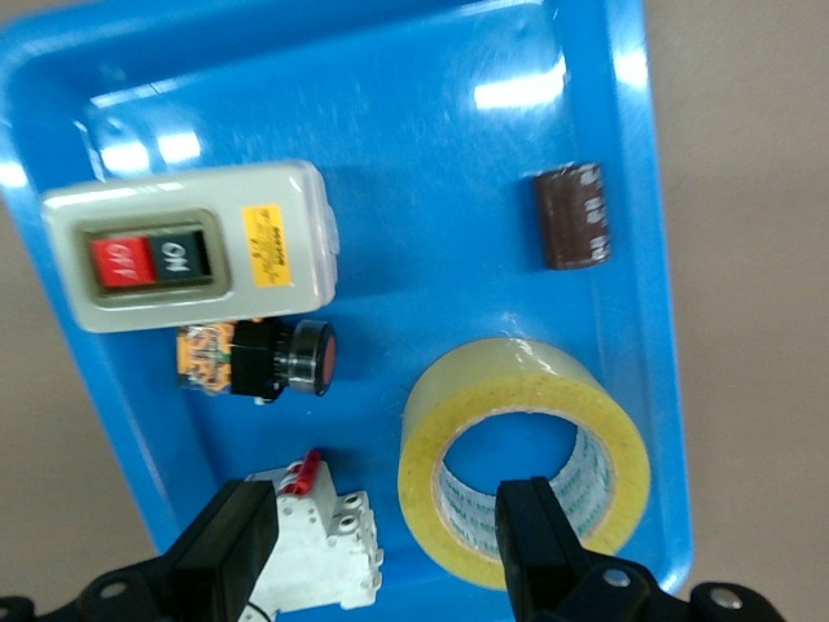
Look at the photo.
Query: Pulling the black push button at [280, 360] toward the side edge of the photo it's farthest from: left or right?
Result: Right.
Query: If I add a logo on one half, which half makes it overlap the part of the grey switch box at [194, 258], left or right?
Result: Left.
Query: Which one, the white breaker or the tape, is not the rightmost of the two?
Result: The white breaker.
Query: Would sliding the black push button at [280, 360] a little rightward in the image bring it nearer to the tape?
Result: Yes.
